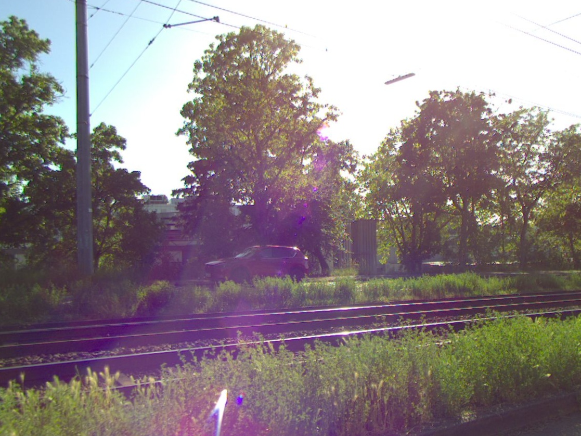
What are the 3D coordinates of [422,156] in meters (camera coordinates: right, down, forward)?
(10.85, -4.80, 42.42)

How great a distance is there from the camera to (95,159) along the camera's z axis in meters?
24.0

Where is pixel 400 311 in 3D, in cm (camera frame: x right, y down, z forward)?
(274, 226, 1268)

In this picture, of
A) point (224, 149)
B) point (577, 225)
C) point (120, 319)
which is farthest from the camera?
point (577, 225)

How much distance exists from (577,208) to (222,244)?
36220 millimetres

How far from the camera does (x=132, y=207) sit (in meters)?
27.8

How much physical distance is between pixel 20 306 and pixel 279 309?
542 centimetres

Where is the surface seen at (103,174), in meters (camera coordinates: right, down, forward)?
(-9.21, -2.04, 25.32)

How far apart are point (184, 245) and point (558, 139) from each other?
4159cm

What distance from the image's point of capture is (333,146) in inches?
1739

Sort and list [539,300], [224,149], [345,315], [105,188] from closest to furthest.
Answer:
[345,315], [539,300], [105,188], [224,149]

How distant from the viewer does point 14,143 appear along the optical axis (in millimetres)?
22012

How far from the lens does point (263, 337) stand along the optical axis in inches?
326

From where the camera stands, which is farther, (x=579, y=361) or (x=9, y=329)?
(x=9, y=329)

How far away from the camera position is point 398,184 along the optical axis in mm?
38283

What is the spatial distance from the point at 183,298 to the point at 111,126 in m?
15.1

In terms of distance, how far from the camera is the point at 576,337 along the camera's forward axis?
18.6 feet

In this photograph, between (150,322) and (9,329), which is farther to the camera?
(150,322)

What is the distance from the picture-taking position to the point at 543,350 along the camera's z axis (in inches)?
196

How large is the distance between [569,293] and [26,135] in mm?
21937

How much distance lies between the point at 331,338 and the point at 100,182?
20.7 m

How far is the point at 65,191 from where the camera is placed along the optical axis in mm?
23196

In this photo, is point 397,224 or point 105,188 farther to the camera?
point 397,224
